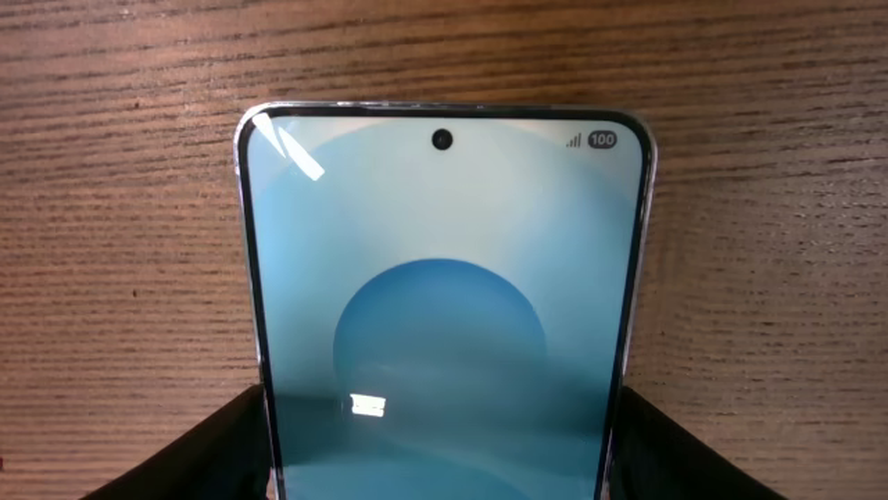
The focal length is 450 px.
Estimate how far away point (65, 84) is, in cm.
8.0
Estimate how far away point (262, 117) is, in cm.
7.3
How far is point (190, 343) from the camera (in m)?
0.096
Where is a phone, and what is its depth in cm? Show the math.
Location: (446, 217)
Edges: (253, 301), (633, 301)
Apparent size = 633 - 253 = 380 px
Actual size ≈ 6.8 cm
Distance = focal length * actual size / apparent size = 450 * 6.8 / 380 = 8.1 cm
